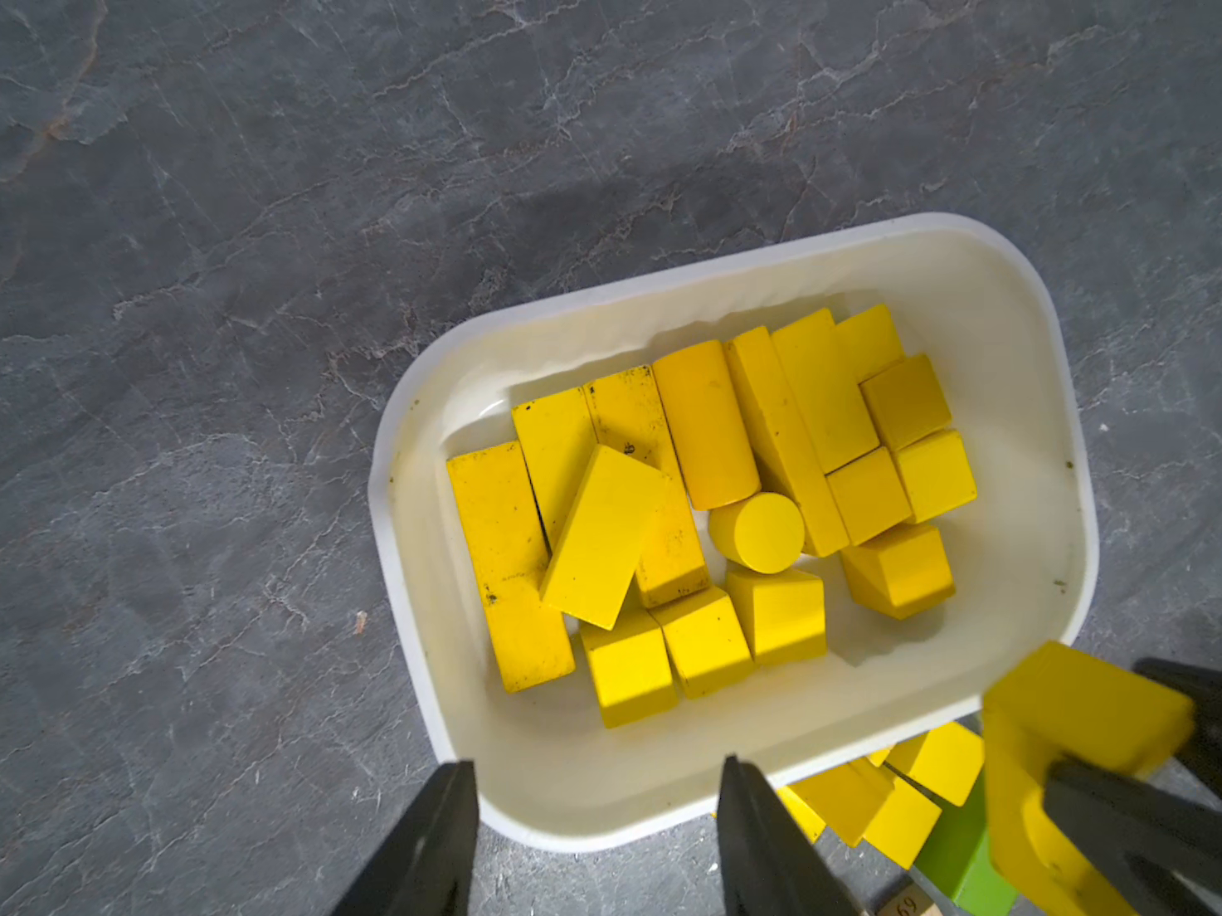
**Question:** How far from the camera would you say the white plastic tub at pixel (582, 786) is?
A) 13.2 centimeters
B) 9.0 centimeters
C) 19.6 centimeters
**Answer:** C

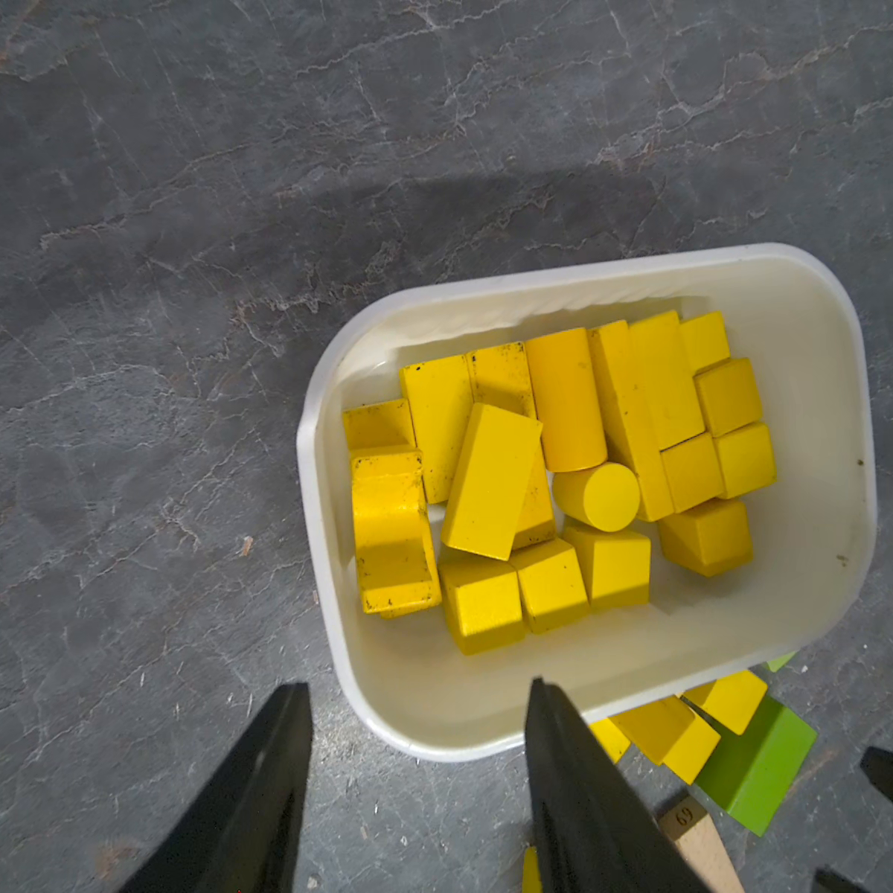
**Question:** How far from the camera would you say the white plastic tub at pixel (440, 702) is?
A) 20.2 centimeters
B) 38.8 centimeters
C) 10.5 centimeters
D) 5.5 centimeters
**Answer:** A

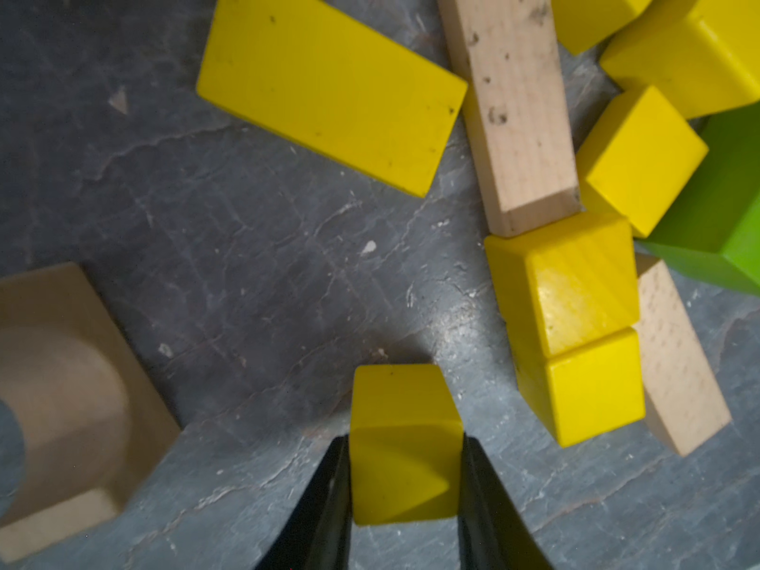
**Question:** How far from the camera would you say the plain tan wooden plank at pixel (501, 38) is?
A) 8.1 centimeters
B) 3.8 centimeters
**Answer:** A

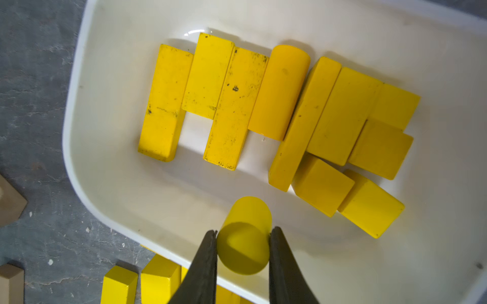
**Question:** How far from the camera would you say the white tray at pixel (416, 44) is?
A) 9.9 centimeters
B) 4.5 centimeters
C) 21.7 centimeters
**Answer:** A

